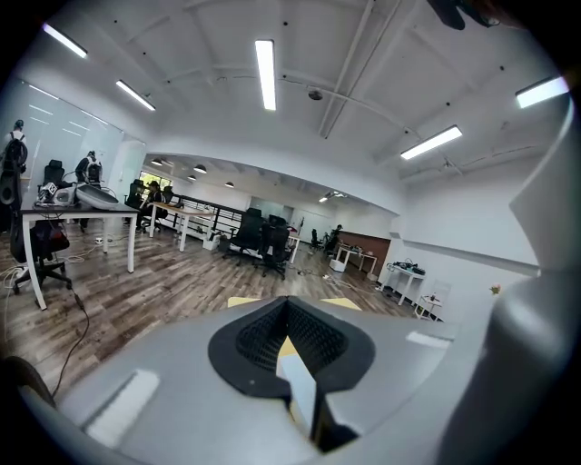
Give the depth of the spot at pixel x=311, y=115 relative to the camera.
A) 6.0 feet
B) 8.7 feet
C) 2.9 feet
D) 4.2 feet
Answer: B
Give the depth of the spot at pixel x=325, y=162 relative to the camera.
A) 10.5 feet
B) 5.3 feet
Answer: A
Give the depth of the spot at pixel x=340, y=200 relative to the camera.
A) 25.1 feet
B) 37.0 feet
C) 11.5 feet
D) 17.0 feet
Answer: D
Give the depth of the spot at pixel x=378, y=174 relative to the camera.
A) 23.1 feet
B) 10.7 feet
C) 15.7 feet
Answer: B
Give the depth of the spot at pixel x=390, y=265 relative to the camera.
A) 9.8 feet
B) 16.7 feet
C) 5.7 feet
Answer: A
Give the depth of the spot at pixel x=282, y=255 relative to the camera.
A) 22.3 feet
B) 13.1 feet
C) 7.7 feet
Answer: C
What distance is the spot at pixel x=190, y=156 from the camera at?
A) 10.4 feet
B) 17.8 feet
Answer: A
